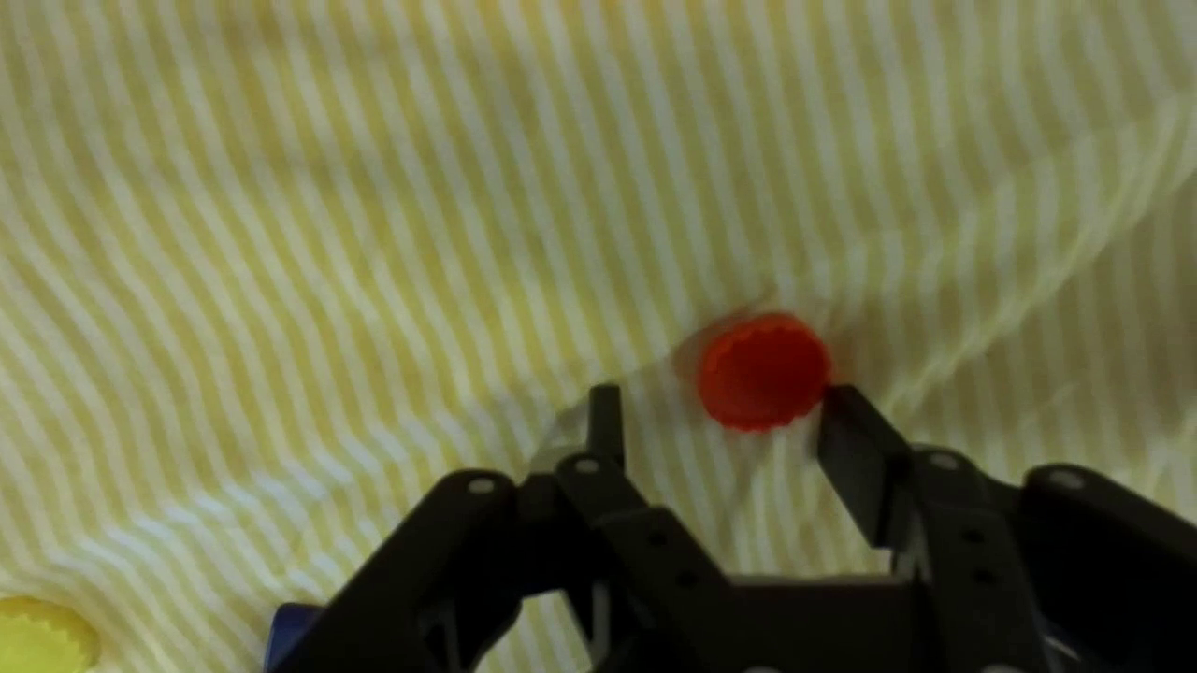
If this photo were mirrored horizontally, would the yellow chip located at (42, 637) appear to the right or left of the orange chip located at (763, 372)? Right.
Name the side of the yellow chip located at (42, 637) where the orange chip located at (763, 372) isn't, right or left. Left.
